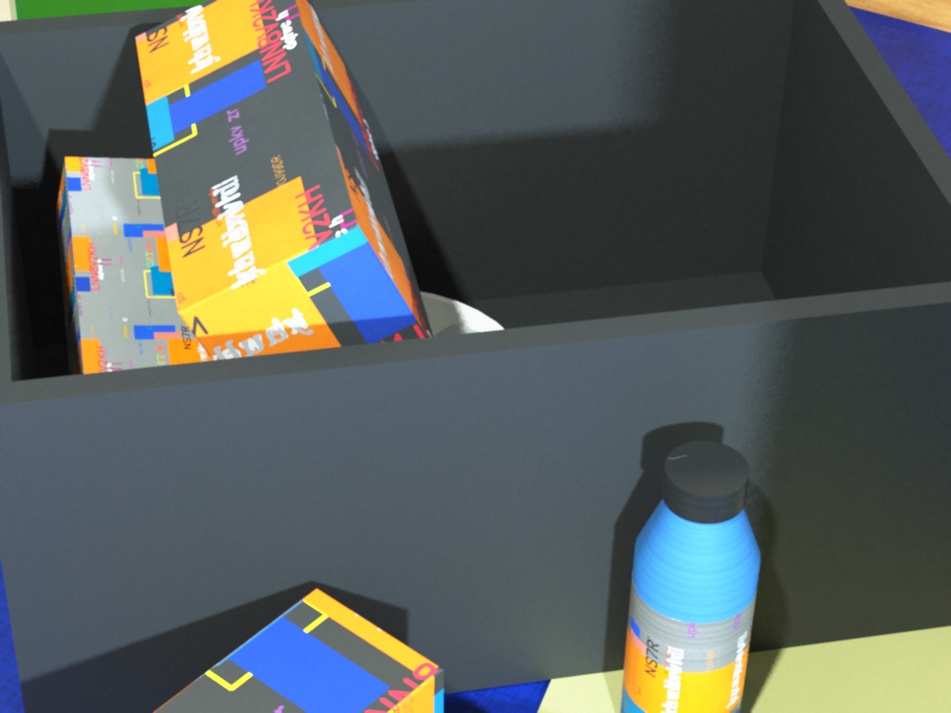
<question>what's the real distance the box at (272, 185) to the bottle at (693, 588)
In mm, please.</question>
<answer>211 millimeters.</answer>
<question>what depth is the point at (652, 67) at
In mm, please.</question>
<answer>1008 millimeters.</answer>
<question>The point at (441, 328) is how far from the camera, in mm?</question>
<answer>1008 millimeters.</answer>
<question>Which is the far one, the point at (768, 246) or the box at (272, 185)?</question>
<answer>The point at (768, 246).</answer>
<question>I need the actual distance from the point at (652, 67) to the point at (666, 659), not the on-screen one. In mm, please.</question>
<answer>315 millimeters.</answer>
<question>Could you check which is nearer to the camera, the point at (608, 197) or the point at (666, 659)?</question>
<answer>The point at (666, 659).</answer>
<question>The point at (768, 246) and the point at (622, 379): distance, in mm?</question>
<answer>310 millimeters.</answer>
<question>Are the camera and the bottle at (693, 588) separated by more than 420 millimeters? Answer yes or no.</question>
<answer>Yes.</answer>
